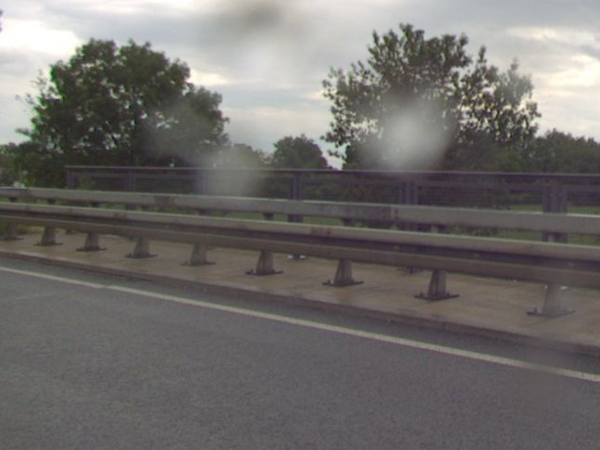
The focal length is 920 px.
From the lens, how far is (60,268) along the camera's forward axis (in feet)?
41.6

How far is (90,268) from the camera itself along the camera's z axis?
1256 cm

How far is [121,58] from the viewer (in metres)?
53.7

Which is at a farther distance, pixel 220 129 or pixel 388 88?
pixel 220 129

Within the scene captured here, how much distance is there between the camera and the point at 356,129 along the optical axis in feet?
121

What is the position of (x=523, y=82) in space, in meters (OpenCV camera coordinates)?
(8.98, -5.54, 36.06)

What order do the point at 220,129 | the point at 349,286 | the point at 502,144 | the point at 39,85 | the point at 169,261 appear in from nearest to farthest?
the point at 349,286 → the point at 169,261 → the point at 502,144 → the point at 220,129 → the point at 39,85

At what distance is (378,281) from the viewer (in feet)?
33.8

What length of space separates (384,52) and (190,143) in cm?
1873

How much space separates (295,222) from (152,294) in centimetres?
176

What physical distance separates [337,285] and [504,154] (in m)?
31.3

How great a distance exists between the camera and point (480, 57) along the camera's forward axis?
124 feet

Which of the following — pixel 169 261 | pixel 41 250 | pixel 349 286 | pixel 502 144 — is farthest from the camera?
pixel 502 144

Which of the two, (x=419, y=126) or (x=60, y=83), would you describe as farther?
(x=60, y=83)

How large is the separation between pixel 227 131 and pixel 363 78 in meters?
19.7

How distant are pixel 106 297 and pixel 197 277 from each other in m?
1.19

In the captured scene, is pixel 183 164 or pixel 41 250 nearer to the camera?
pixel 41 250

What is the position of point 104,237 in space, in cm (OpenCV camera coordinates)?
(-246, 13, 1281)

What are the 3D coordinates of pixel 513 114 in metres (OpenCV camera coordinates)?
(8.89, -4.46, 37.53)

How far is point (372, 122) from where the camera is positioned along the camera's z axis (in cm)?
3569

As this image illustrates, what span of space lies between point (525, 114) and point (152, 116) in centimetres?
2236

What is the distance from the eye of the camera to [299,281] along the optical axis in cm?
1052

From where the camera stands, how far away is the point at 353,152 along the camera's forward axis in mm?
39763
